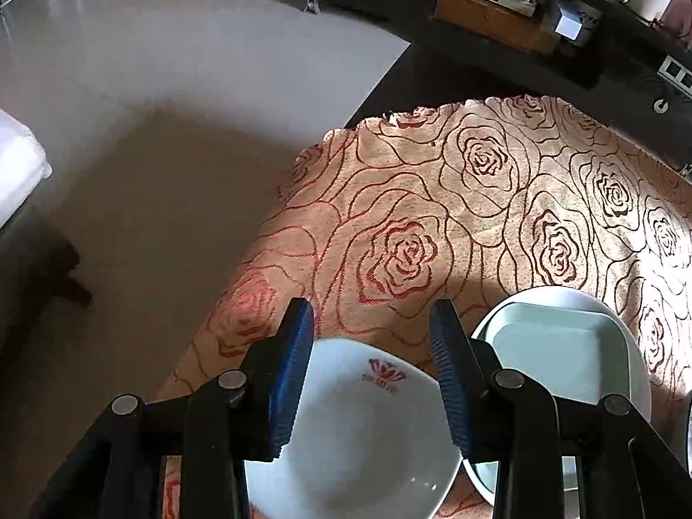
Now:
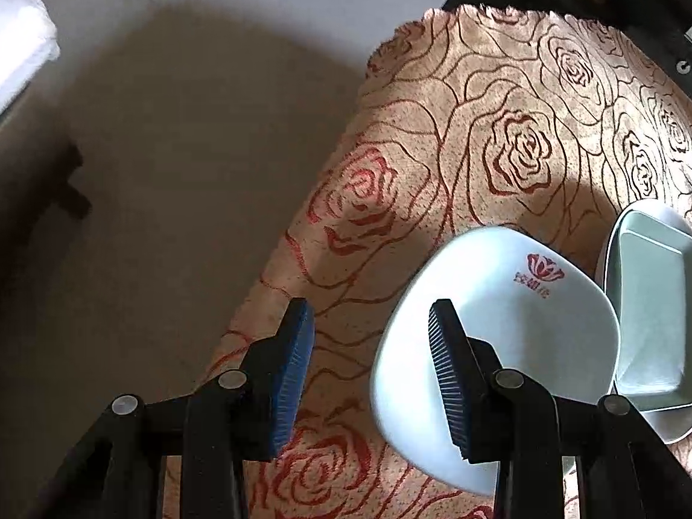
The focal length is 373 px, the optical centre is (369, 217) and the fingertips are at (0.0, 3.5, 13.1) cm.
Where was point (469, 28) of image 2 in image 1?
[367, 142]
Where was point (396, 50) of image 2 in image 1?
[295, 176]
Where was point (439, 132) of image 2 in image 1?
[318, 252]
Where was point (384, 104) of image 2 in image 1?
[273, 232]
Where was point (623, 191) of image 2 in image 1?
[525, 277]
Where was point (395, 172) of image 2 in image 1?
[274, 291]
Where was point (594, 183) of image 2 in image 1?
[486, 276]
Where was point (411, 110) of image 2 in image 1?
[294, 236]
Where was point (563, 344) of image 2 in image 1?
[412, 436]
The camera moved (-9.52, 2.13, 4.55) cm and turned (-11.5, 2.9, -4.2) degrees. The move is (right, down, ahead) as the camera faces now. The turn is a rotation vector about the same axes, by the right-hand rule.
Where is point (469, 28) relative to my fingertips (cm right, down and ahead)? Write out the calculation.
Same point in image 1: (367, 142)
Lens distortion: too large to triangulate
Depth ≈ 27.7 cm
Right of the camera ≈ 8.4 cm
Down from the camera ≈ -15.9 cm
Offset = (right, down, depth) - fingertips = (8.4, -15.9, 27.7) - (0.0, 3.5, 13.1) = (8.4, -19.4, 14.6) cm
If I closed now, would that point be between the fingertips? no
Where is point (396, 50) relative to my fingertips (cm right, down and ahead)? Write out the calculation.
Same point in image 1: (295, 176)
Lens distortion: small
With the camera's turn undone = (295, 176) rotated by (11.5, -2.9, 4.2) degrees = (278, 90)
Parallax in x = 278 - 396 = -118 px
Pixels from centre = 278 - 369 = -91 px
Depth = (focal length × move right - pixels from centre × move ahead) / parallax = (373 × (-9.52) - (-91) × 4.55) / (-118) = (-3550.96 - (-414.05)) / (-118) = -3136.91 / (-118) = 26.6 cm
Right of the camera ≈ 2.0 cm
Down from the camera ≈ -12.8 cm
Offset = (right, down, depth) - fingertips = (2.0, -12.8, 26.6) - (0.0, 3.5, 13.1) = (2.0, -16.3, 13.5) cm
If I closed now, would that point be between the fingertips? no
